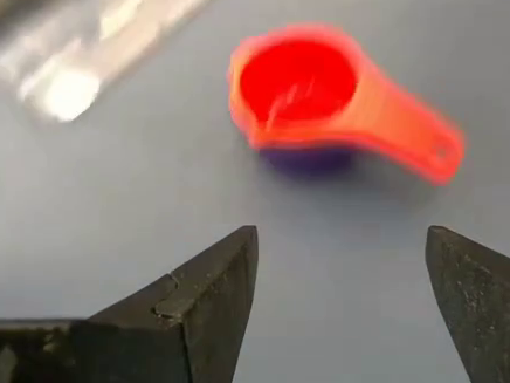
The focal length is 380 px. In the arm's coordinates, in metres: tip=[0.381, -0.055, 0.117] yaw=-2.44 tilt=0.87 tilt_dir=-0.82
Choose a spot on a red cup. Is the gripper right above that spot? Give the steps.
Red cup: pixel (314, 97)
Where the gripper would land: (340, 314)
Gap right in the picture ≈ -0.012 m
Gap up in the picture ≈ 0.121 m
Picture right, in the arm's axes = (cos(yaw), sin(yaw)) = (cos(-2.44), sin(-2.44)) = (-0.764, -0.645)
Picture up, in the arm's axes = (-sin(yaw), cos(yaw)) = (0.645, -0.764)
Move = gap right × picture right + gap up × picture up = -0.012 × (-0.764, -0.645) + 0.121 × (0.645, -0.764) = (0.087, -0.085) m
New position = tip + move = (0.381, -0.055) + (0.087, -0.085) = (0.468, -0.140) m
Length of the move = √(0.087² + (-0.085)²) = 0.122 m
Lined up (within 0.02 m)? 0.122 ≥ 0.02, so no
